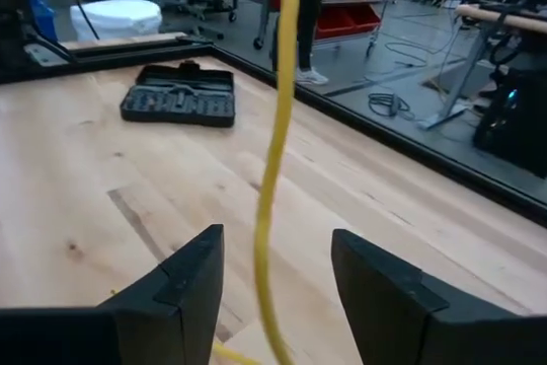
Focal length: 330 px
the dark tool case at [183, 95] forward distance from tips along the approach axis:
41 centimeters
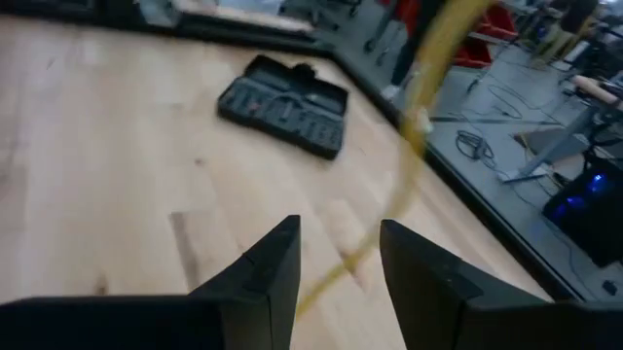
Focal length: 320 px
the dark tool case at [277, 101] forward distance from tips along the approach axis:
32 centimeters
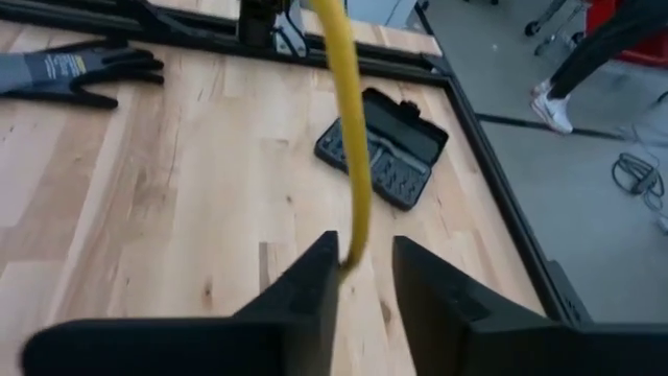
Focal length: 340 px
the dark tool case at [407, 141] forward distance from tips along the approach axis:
42 centimeters
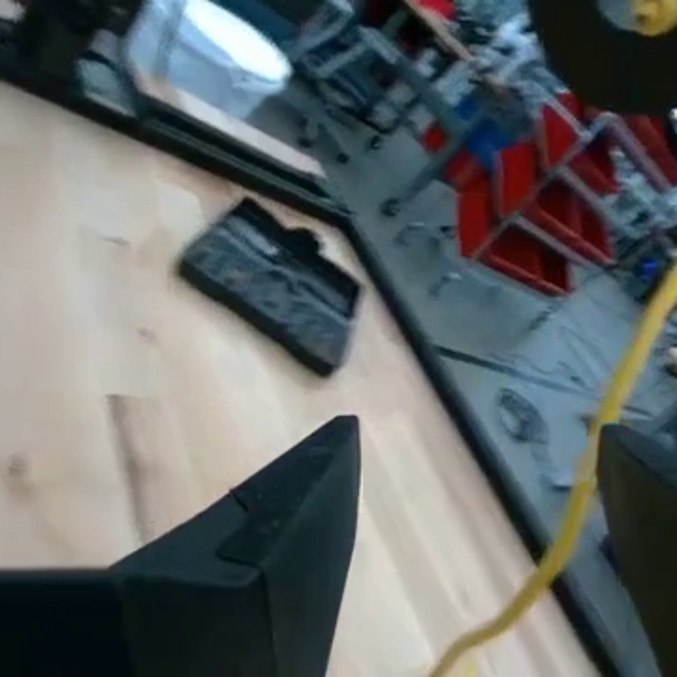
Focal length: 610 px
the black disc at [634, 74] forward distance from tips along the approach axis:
8 centimeters
